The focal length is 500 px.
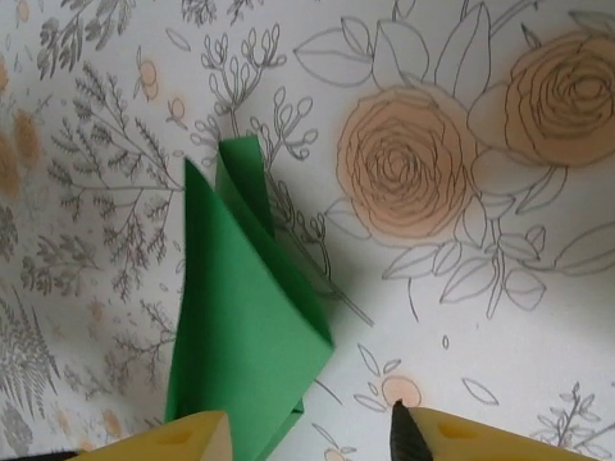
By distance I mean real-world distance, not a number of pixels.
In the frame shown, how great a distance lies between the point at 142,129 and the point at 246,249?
8.3cm

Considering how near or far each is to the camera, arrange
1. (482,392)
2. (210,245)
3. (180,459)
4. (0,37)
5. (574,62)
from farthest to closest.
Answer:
(0,37) → (210,245) → (482,392) → (574,62) → (180,459)

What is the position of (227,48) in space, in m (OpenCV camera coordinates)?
(-0.025, -0.057, 0.156)

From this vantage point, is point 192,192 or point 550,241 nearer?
point 550,241

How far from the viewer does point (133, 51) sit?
0.612ft

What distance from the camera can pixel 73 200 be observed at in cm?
24.5

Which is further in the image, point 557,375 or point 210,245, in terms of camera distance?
point 210,245

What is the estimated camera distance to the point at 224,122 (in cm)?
16.4

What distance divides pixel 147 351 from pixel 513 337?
17.0cm

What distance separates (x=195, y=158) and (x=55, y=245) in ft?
0.452

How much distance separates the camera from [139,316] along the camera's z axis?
0.229 meters

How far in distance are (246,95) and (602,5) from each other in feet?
0.317

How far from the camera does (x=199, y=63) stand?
16.6 centimetres

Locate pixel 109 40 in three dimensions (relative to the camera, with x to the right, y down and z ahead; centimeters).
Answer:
(-7.7, -7.4, 19.5)

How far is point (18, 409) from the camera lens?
1.263ft

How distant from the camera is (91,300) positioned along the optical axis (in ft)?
0.841

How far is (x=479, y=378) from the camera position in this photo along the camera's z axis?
0.414 feet

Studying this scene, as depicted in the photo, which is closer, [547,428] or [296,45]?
[547,428]

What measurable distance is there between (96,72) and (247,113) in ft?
0.290

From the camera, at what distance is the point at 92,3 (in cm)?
19.6

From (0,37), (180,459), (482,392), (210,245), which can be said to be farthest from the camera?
(0,37)

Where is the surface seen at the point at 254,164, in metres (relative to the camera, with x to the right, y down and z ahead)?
(-0.017, -0.021, 0.159)

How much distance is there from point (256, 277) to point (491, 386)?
68 mm
